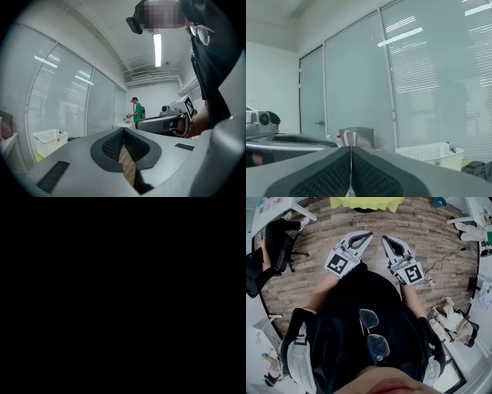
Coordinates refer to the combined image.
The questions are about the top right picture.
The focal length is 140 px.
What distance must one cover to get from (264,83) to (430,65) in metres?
2.605

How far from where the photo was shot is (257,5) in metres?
1.882

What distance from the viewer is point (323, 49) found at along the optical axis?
2.109 meters

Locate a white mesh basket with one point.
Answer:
(435, 154)

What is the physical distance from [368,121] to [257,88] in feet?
6.642

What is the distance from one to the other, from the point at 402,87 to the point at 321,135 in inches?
58.24

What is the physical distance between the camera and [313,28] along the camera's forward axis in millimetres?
2297

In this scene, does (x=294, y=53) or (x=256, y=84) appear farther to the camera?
(x=294, y=53)

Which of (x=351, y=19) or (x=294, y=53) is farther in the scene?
(x=294, y=53)

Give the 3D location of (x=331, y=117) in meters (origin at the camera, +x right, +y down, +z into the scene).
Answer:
(-0.527, 0.279, 1.956)

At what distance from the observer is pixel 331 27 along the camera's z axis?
1.965 m

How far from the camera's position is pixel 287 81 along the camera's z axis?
2.443 metres

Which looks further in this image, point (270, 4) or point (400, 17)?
point (270, 4)

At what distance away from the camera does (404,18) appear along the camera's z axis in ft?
4.277

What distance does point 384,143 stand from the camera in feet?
4.821

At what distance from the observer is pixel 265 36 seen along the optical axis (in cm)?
208.3

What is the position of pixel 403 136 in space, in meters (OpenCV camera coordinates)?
(0.337, 0.374, 1.359)

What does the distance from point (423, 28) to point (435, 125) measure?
2.958 feet
